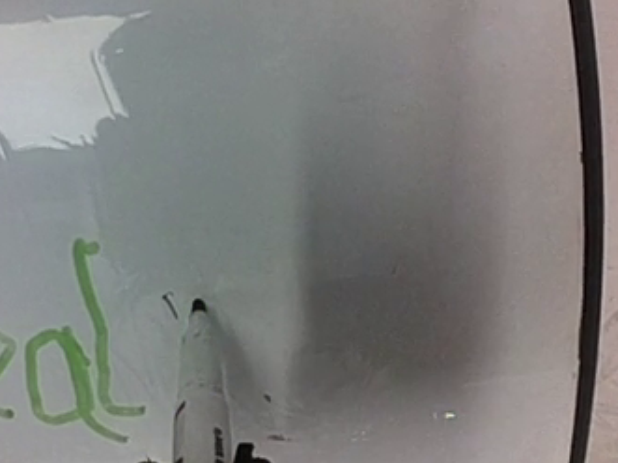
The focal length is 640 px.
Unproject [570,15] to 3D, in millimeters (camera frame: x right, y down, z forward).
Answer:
(60, -46, 131)

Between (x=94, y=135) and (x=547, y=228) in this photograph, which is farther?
(x=547, y=228)

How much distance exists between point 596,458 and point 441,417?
11.9 centimetres

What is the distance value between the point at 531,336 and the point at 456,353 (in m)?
0.021

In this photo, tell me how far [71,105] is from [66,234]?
0.096 feet

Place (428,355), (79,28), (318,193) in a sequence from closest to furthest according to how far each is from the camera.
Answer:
(79,28) → (318,193) → (428,355)

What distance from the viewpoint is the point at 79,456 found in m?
0.158

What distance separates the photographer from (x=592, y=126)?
0.142 m

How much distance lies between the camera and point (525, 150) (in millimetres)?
141

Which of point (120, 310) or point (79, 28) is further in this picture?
point (120, 310)

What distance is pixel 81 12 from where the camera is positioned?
116 mm

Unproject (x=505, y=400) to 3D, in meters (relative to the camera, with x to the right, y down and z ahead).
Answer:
(0.054, 0.046, 0.168)

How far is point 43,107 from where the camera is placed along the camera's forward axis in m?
0.123

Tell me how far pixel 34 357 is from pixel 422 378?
0.096 m

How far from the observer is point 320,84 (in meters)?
0.129

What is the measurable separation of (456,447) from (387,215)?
7.4cm

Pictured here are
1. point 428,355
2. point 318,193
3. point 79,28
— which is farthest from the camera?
point 428,355

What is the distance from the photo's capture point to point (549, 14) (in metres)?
0.130

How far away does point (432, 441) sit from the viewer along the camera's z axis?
0.169m

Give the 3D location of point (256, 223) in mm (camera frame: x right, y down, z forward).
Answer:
(-11, -2, 139)

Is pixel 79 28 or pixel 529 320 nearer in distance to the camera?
pixel 79 28

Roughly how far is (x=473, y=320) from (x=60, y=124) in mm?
107

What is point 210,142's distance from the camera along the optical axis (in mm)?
131
